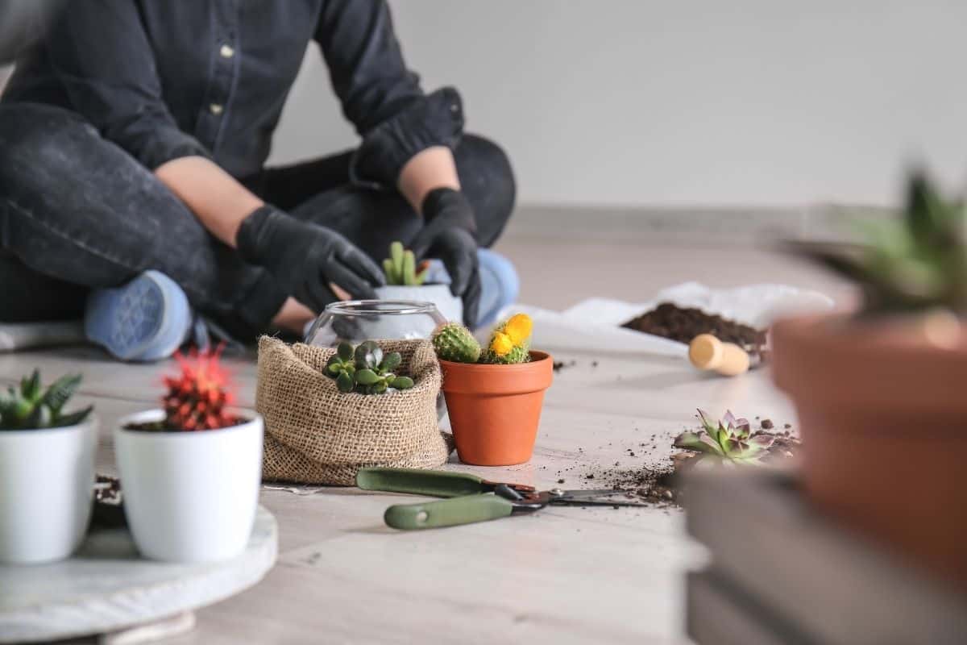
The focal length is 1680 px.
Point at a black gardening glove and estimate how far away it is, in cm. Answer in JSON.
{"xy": [305, 257], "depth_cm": 167.2}
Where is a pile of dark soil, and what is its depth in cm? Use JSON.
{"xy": [697, 325], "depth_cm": 181.2}
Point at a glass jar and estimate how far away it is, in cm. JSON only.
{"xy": [373, 322], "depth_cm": 127.6}
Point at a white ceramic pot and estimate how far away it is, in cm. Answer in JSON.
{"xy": [189, 488], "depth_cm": 93.1}
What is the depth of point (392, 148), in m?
1.948
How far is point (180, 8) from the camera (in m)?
1.792
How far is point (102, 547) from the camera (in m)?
0.957
